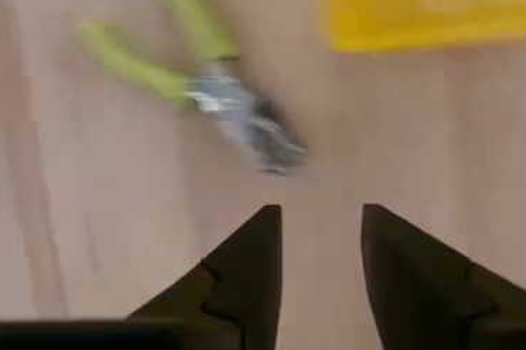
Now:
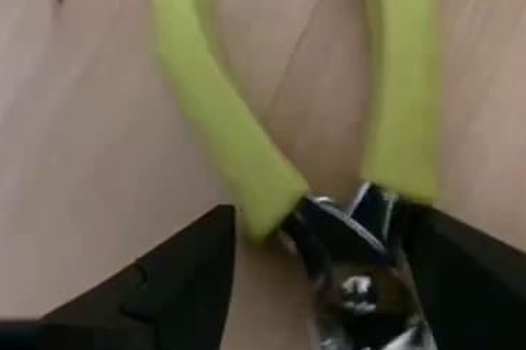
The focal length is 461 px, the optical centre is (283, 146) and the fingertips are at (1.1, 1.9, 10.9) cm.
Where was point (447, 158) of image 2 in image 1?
[231, 29]
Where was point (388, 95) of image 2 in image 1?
[185, 29]
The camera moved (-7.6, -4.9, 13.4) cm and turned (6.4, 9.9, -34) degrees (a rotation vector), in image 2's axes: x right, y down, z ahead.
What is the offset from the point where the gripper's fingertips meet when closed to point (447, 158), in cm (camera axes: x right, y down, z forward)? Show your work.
Match in image 1: (231, 29)
Lens distortion: small
Without the rotation = (231, 29) rotated by (-6.4, -9.9, 34) degrees = (215, 46)
Shift in x = 215 − 447 = -232 px
Pixels from centre = 215 − 283 = -68 px
Depth = (focal length × move right − pixels from centre × move ahead) / shift = (461 × (-7.6) − (-68) × 13.4) / (-232) = (-3503.6 − (-911.2)) / (-232) = -2592.4 / (-232) = 11.2 cm
Right of the camera = (x − centre x) × depth / focal length = (447 − 283) × 11.2 / 461 = 4.0 cm
Down from the camera = (y − centre y) × depth / focal length = (158 − 146) × 11.2 / 461 = 0.3 cm
From the fingertips = (right, down, depth) − fingertips = (4.0, 0.3, 11.2) − (1.1, 1.9, 10.9) = (2.9, -1.6, 0.3) cm
Between the fingers? maybe
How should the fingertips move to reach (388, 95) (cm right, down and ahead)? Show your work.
Match in image 1: (185, 29)
Lens distortion: small
Without the rotation = (185, 29) rotated by (-6.4, -9.9, 34) degrees = (177, 18)
Shift in x = 177 − 388 = -211 px
Pixels from centre = 177 − 283 = -106 px
Depth = (focal length × move right − pixels from centre × move ahead) / shift = (461 × (-7.6) − (-106) × 13.4) / (-211) = (-3503.6 − (-1420.4)) / (-211) = -2083.2 / (-211) = 9.9 cm
Right of the camera = (x − centre x) × depth / focal length = (388 − 283) × 9.9 / 461 = 2.3 cm
Down from the camera = (y − centre y) × depth / focal length = (95 − 146) × 9.9 / 461 = -1.1 cm
From the fingertips = (right, down, depth) − fingertips = (2.3, -1.1, 9.9) − (1.1, 1.9, 10.9) = (1.2, -3.0, -1.0) cm
Between the fingers? no
